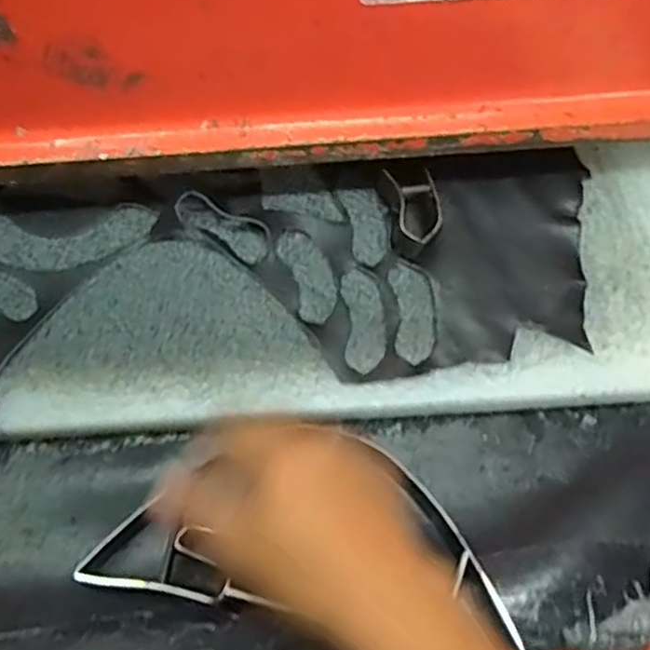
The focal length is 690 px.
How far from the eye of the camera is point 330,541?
0.334 metres

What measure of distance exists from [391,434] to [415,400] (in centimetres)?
4.0

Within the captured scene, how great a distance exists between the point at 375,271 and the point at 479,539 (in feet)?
0.624

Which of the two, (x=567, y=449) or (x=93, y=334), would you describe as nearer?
(x=93, y=334)

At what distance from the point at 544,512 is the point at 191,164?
333mm

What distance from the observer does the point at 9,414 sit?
443 millimetres

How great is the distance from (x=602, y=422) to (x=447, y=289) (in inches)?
5.74

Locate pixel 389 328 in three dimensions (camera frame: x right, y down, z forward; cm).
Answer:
(4.3, -0.1, 49.3)

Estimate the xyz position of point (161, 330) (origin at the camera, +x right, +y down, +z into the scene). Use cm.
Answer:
(-11.4, 0.1, 47.4)

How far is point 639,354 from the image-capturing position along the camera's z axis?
506mm

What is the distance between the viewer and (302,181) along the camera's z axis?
517 millimetres

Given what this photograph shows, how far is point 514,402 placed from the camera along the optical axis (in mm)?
492

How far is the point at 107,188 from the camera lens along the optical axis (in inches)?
19.85

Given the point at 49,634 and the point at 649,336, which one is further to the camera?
the point at 649,336

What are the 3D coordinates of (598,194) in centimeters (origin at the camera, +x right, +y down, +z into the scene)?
(20.8, -10.4, 54.3)

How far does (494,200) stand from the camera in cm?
53.2

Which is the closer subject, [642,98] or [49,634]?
[49,634]

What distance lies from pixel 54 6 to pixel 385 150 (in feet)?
0.762

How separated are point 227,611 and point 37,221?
0.297m

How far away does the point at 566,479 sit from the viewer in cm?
50.7

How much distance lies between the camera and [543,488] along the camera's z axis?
504 millimetres
